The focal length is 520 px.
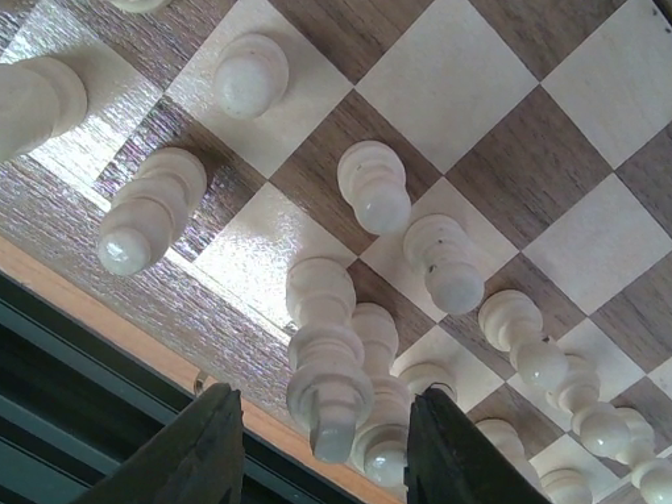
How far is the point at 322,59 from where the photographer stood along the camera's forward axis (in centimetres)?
11.2

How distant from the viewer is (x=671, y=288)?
0.143 metres

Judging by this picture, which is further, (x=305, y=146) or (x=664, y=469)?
(x=664, y=469)

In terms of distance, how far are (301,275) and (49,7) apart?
0.266ft

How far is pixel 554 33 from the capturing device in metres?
0.113

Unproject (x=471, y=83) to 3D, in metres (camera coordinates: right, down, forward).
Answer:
(0.031, -0.038, 0.116)

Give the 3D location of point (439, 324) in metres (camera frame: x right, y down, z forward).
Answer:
(0.029, 0.020, 0.144)

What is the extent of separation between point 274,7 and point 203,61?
0.019m

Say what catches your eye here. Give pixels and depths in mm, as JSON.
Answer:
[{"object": "black frame rail", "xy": [23, 366], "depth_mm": 188}]

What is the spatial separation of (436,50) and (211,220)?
66 mm

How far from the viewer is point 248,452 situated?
0.725ft

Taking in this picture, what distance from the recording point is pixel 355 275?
5.37 inches

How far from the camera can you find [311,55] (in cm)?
11.2

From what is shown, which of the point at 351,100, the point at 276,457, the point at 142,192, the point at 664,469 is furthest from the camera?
the point at 276,457

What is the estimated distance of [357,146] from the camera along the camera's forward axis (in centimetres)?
11.8

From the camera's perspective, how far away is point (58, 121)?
0.340ft

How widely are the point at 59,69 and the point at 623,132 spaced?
12.9 cm

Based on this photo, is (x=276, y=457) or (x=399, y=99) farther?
(x=276, y=457)
